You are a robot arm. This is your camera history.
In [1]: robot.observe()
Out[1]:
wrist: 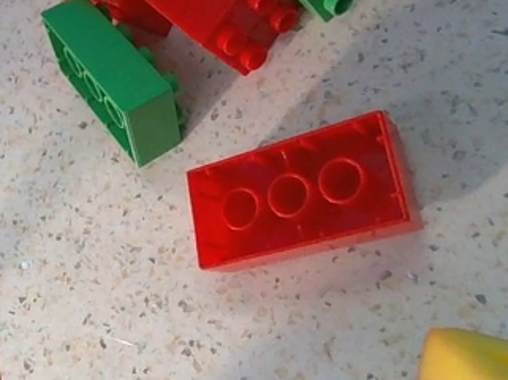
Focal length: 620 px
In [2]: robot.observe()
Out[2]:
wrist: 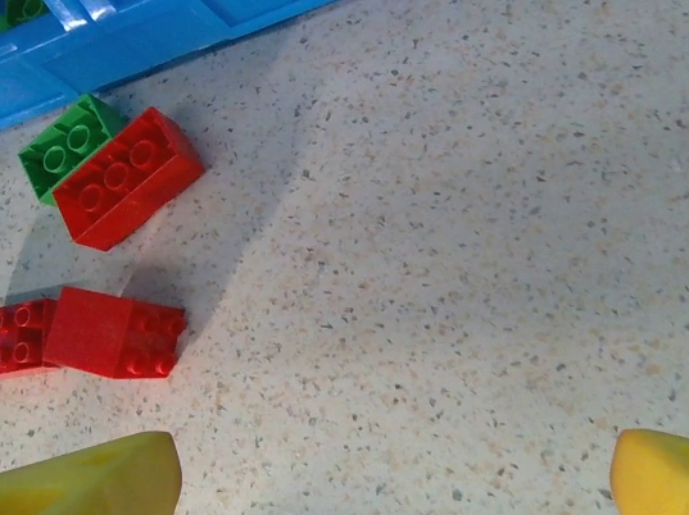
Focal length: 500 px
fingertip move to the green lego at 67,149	left by 15.6 cm; up by 1.9 cm; forward by 17.2 cm
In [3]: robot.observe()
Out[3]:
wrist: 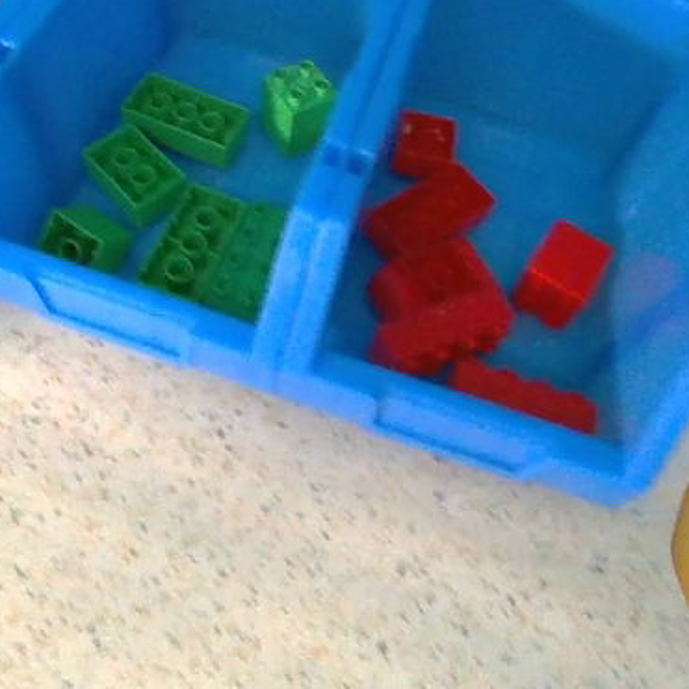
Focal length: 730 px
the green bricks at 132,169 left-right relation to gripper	left
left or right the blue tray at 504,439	right
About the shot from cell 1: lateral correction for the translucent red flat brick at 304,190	right
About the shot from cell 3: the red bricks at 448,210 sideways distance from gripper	right by 7.4 cm
